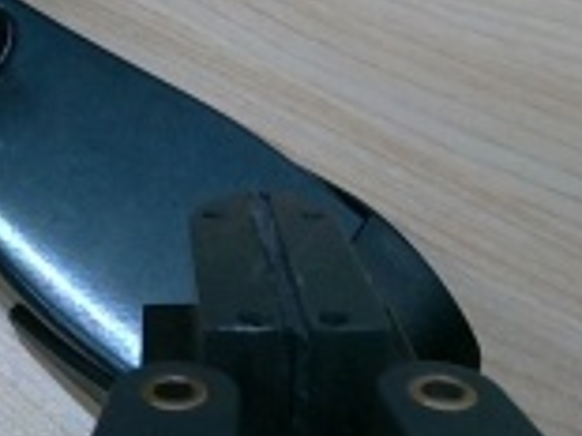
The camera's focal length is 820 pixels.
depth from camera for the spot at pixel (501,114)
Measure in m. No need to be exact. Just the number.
0.16
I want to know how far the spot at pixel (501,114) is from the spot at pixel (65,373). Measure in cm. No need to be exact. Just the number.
9
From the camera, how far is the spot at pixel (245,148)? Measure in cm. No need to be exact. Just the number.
14
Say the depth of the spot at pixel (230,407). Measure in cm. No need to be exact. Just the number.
7
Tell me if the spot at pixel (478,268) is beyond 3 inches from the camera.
Yes.
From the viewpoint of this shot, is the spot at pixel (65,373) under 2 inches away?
No.
